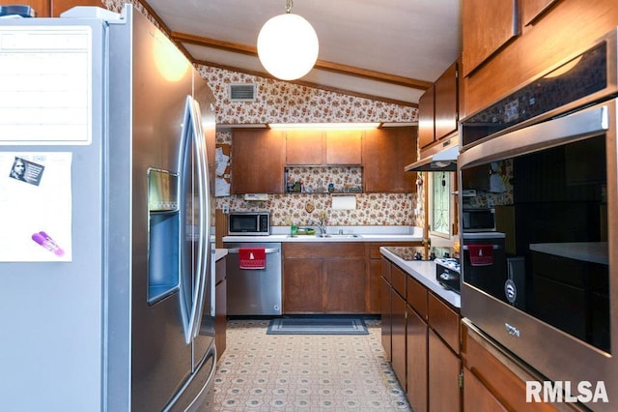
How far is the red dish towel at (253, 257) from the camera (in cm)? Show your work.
Opposite edges: (238, 258), (265, 258)
Physical size: about 31.1 cm
Size in pixels = 265 - 238 = 27 px
Focal length: about 350 px
Distance from the camera = focal length * physical size / size in pixels = 350 * 31.1 / 27 = 403.1 cm
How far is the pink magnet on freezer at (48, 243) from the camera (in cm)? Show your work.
Opposite edges: (34, 233), (63, 256)
Physical size: about 9.3 cm
Size in pixels = sqrt((63 - 34)^2 + (256 - 233)^2) = 37 px
Distance from the camera = focal length * physical size / size in pixels = 350 * 9.3 / 37 = 88.0 cm
